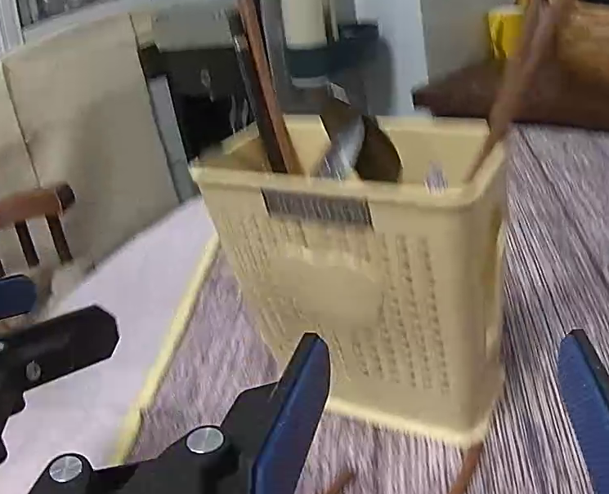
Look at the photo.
At what distance from the camera does the spot at (504,133) appear?
A: 6.4 centimeters B: 19.4 centimeters C: 9.3 centimeters D: 13.4 centimeters
B: 19.4 centimeters
What's the depth of the spot at (162,201) in this frame?
A: 112.4 centimeters B: 188.5 centimeters C: 316.3 centimeters D: 67.0 centimeters
A: 112.4 centimeters
I'd like the distance from the camera to the spot at (606,196).
A: 19.6 centimeters B: 41.3 centimeters C: 9.3 centimeters
B: 41.3 centimeters
I want to know how far the spot at (162,201) is from the spot at (517,394).
A: 98.8 centimeters B: 174.7 centimeters
A: 98.8 centimeters
Depth reading at the spot at (363,242)?
A: 30.3 centimeters B: 20.1 centimeters C: 13.3 centimeters
B: 20.1 centimeters
I want to know how far the spot at (500,449) is from the camera.
A: 23.8 centimeters B: 11.3 centimeters
A: 23.8 centimeters
